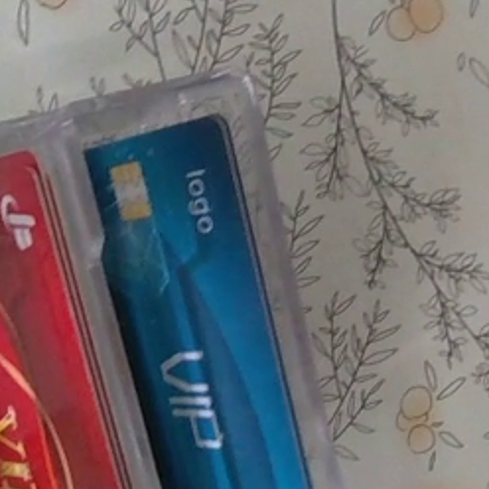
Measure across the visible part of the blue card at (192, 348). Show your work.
Real span: about 2.8 cm
Endpoints: (130, 363), (272, 330)
Span in the image = sqrt((272 - 130)^2 + (363 - 330)^2) = 146 px
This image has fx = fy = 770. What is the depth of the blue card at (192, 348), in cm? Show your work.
Distance = focal length * real span / span in the image = 770 * 2.8 / 146 = 14.8 cm
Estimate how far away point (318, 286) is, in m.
0.20
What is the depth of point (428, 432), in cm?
21.5
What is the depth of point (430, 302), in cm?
21.1
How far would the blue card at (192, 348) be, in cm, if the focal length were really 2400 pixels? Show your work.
Distance = focal length * real span / span in the image = 2400 * 2.8 / 146 = 46.0 cm
